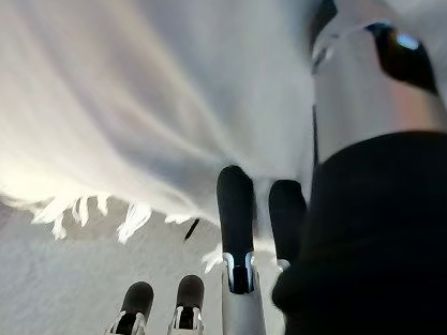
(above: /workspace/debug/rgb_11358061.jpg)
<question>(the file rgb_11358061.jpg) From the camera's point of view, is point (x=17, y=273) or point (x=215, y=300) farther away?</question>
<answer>point (x=215, y=300)</answer>
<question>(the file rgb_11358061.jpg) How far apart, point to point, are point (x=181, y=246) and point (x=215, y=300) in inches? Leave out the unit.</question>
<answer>3.5</answer>
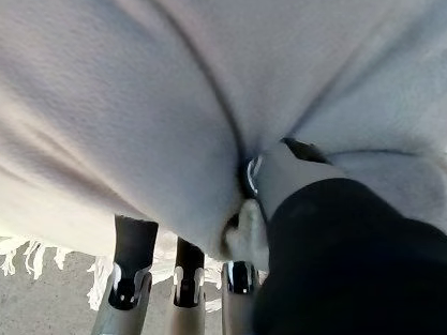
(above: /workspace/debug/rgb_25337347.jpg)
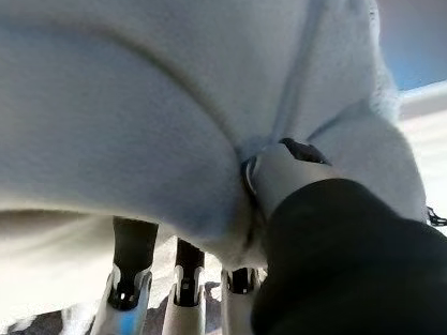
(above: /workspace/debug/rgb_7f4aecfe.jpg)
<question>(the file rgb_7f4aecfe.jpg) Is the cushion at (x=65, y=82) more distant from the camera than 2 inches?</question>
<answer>yep</answer>
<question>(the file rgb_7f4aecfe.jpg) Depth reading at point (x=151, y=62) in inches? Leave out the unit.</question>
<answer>3.1</answer>
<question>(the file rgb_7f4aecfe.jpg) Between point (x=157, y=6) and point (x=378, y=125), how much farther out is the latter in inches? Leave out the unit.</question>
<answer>1.4</answer>
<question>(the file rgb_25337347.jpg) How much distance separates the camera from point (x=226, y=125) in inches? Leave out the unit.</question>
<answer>3.8</answer>
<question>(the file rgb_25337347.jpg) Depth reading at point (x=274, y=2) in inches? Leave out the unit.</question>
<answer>3.6</answer>
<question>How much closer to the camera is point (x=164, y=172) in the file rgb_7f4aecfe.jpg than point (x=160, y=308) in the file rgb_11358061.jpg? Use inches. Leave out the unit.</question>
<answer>12.0</answer>
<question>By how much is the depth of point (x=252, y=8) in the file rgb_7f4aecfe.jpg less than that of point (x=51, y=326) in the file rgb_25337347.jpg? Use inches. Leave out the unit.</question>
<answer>9.0</answer>
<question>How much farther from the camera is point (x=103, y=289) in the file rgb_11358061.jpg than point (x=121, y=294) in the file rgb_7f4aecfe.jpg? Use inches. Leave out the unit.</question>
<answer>9.9</answer>
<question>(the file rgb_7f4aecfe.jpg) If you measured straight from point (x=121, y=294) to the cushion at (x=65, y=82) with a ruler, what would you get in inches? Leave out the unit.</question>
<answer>2.7</answer>
